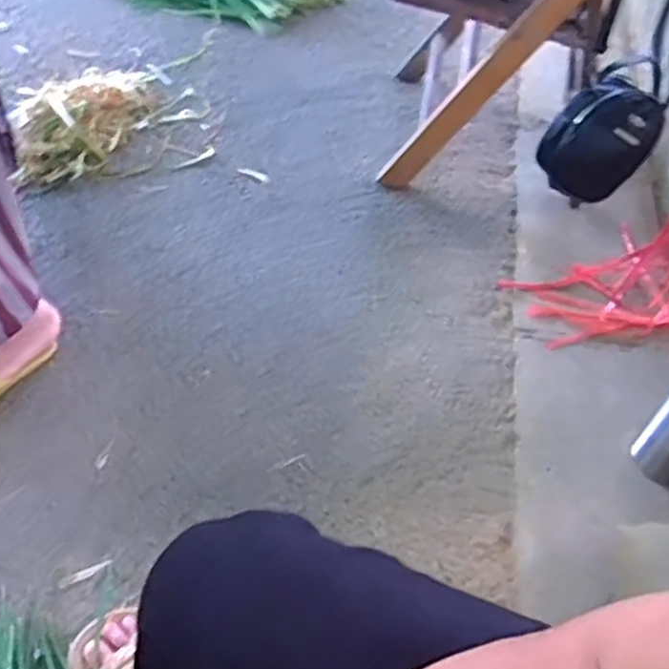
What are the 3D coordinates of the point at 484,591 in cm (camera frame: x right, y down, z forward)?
(17.2, 29.5, 83.8)

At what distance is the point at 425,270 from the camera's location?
1.16m

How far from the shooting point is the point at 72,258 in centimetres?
114.8

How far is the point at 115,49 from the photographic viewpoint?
59.22 inches

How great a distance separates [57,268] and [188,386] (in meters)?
0.32

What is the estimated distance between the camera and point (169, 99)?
1.41 meters

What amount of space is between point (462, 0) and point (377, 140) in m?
0.31

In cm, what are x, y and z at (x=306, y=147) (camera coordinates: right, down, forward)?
(-5.1, -33.9, 133.7)

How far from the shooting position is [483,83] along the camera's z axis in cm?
112.1

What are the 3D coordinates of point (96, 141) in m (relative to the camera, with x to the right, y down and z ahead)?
(-0.419, -0.339, 1.290)

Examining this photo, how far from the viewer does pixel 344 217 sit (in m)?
1.23

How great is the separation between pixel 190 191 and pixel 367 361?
0.47 m

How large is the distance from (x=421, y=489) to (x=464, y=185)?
0.61 meters

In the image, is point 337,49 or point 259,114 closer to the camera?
point 259,114

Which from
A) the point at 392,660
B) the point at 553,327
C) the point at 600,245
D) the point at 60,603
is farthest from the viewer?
the point at 600,245

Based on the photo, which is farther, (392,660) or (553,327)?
(553,327)

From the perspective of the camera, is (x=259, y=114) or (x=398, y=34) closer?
(x=259, y=114)

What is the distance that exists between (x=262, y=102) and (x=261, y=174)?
21.9 cm

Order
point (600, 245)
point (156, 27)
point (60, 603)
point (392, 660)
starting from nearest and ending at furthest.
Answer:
point (392, 660) < point (60, 603) < point (600, 245) < point (156, 27)

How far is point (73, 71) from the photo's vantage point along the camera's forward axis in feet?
4.77

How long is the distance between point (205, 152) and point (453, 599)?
42.18 inches

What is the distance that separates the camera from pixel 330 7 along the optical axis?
164.3 centimetres

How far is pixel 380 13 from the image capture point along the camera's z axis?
1.68 m
